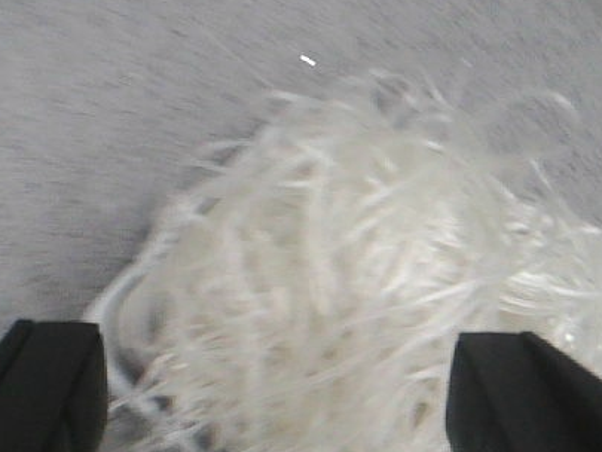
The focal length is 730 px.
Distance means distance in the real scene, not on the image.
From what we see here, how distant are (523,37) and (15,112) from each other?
0.246 metres

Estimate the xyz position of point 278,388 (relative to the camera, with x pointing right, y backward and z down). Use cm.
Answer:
(-0.8, -25.4, 5.6)

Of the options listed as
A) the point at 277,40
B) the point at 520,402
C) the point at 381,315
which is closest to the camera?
the point at 520,402

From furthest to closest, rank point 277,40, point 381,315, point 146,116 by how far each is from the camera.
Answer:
point 277,40, point 146,116, point 381,315

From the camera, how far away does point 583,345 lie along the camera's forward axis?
0.283 m

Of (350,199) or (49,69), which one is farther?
(49,69)

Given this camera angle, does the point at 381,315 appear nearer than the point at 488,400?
No

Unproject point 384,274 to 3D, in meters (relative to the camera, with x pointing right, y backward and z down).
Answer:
(0.031, -0.272, 0.018)

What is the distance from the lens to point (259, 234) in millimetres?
270

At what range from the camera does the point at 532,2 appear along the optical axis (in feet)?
1.239

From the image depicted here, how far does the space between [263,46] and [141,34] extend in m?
0.057

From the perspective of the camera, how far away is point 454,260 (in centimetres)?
27.9

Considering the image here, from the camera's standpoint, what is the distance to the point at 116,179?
31.0cm

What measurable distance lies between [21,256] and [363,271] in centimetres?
13.8

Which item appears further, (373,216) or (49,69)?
(49,69)

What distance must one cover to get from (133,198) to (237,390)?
10.0 cm

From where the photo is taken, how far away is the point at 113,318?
10.94 inches

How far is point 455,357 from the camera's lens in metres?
0.112

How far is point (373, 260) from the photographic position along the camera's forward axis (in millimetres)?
273

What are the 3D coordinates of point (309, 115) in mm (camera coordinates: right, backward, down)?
(4, -336, -51)

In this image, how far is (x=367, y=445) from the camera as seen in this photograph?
25.2 centimetres

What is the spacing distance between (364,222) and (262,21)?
0.129m

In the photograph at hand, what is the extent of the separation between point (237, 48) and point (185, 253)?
0.400 ft
